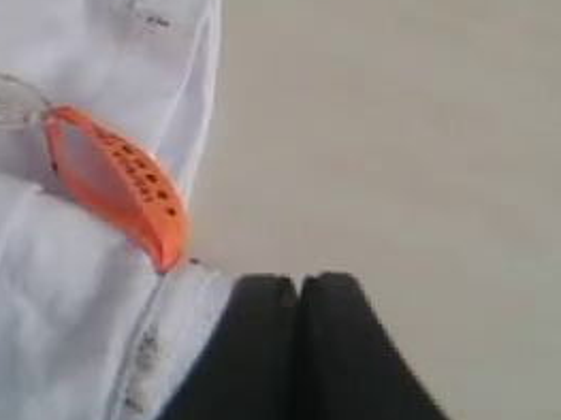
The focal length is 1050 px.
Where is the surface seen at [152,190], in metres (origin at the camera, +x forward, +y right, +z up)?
(0.264, -0.032, 0.005)

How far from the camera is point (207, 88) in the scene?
0.965ft

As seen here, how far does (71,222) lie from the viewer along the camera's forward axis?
266 mm

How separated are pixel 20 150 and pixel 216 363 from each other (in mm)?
198

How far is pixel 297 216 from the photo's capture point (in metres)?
0.286

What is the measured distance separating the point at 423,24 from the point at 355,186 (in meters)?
0.052

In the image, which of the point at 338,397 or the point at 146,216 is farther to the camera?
the point at 146,216

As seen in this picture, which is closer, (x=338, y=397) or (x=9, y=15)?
(x=338, y=397)

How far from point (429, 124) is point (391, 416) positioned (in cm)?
20.8

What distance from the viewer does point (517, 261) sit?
28.2 centimetres

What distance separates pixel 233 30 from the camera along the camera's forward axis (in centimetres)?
29.8

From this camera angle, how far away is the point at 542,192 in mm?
286

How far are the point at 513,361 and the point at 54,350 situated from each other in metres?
0.115

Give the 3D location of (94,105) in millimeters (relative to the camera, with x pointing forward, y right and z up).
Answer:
(288, -51, 29)

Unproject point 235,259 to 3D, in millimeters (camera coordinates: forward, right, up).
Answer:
(284, -12, -13)

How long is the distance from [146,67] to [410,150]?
0.254 feet

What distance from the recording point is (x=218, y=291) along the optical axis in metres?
0.266

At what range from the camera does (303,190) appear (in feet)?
0.944

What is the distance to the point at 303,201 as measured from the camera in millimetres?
287

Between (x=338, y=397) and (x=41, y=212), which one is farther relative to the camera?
(x=41, y=212)
